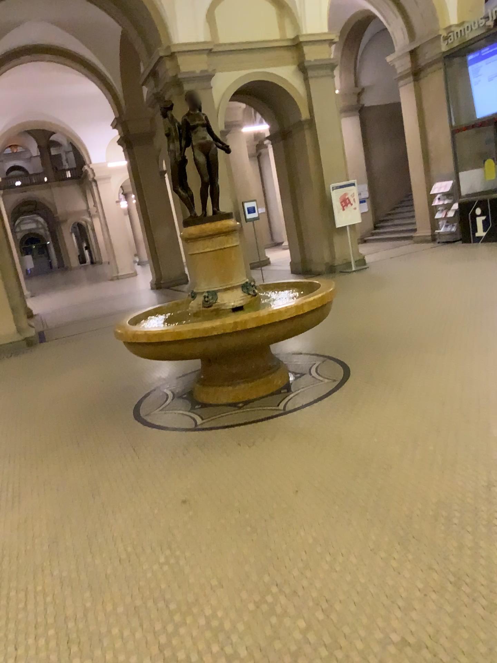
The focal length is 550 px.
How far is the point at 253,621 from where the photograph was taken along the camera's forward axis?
2062mm

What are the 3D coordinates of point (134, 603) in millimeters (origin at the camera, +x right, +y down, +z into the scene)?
(-468, 1158, 2281)

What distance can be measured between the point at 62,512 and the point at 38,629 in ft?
3.26

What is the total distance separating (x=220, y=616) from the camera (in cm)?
212

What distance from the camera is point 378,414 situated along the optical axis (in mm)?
3781

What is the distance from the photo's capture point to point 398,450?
10.5 feet

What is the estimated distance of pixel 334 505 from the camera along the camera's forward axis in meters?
2.74

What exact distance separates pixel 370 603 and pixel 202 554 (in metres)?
0.83

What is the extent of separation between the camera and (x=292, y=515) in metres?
2.72

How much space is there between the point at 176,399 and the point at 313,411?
133cm

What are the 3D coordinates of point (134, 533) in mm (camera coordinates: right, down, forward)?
(-576, 1070, 2812)

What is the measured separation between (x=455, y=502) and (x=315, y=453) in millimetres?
974

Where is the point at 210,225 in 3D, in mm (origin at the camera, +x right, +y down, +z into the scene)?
(-311, -819, 4551)

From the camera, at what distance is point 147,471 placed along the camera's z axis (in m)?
3.54

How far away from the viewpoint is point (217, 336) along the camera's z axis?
3947 mm

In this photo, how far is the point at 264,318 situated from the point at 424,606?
2397mm

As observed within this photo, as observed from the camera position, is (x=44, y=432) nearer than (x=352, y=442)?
No

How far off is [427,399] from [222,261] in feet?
6.40

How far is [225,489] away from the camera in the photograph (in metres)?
3.11
